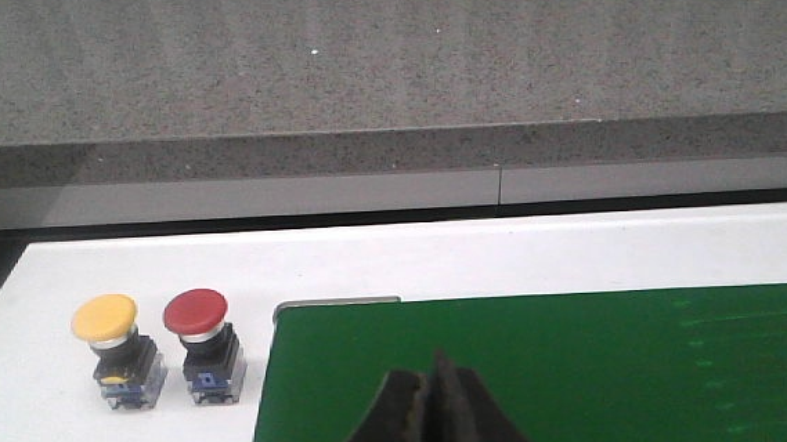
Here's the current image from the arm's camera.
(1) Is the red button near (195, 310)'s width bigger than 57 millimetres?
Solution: no
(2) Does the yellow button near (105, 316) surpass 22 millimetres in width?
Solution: yes
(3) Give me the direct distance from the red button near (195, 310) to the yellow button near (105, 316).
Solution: 54 millimetres
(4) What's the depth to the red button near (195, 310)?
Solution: 420 millimetres
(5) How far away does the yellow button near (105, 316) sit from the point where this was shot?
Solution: 417 millimetres
